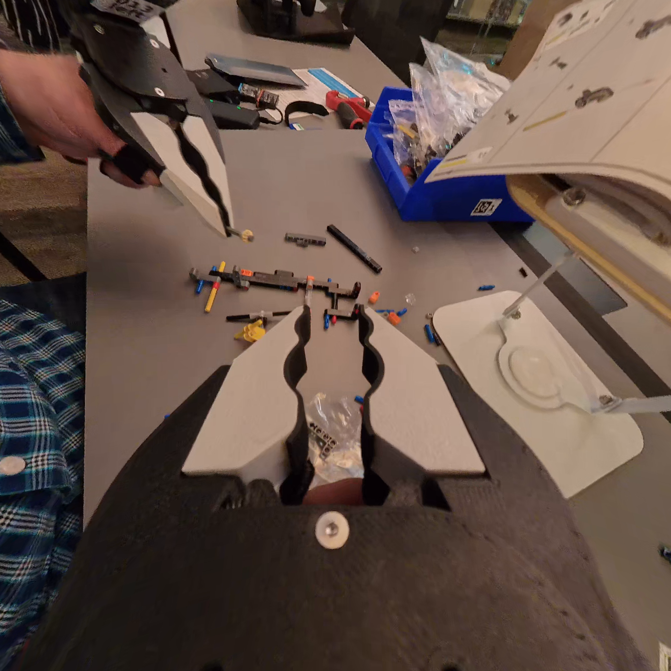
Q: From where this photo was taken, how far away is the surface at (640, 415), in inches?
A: 12.9
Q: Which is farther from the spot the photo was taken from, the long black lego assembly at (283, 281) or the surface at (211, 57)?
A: surface at (211, 57)
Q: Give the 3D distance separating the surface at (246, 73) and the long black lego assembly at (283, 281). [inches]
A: 22.7
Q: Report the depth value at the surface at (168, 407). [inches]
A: 9.8
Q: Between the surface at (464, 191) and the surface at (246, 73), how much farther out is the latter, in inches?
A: 7.6
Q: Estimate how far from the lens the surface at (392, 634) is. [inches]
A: 1.5
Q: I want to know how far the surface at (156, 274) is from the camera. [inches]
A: 12.5
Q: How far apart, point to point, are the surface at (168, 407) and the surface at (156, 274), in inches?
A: 6.3
